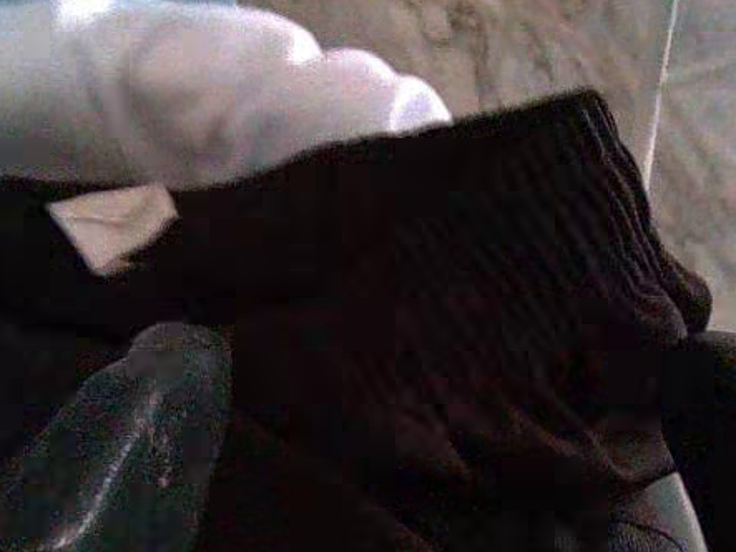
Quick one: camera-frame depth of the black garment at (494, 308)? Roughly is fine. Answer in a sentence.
Seen from the camera, the black garment at (494, 308) lies at a depth of 107 millimeters.
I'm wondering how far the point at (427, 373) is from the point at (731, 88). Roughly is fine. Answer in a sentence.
Measured point to point, the point at (731, 88) and the point at (427, 373) are 928 millimeters apart.
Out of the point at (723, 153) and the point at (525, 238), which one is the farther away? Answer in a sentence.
Of the point at (723, 153) and the point at (525, 238), the more distant from the viewpoint is the point at (723, 153).
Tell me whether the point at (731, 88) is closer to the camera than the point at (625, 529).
No
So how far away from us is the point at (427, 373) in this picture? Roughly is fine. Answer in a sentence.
From the viewpoint of this photo, the point at (427, 373) is 103 millimeters away.
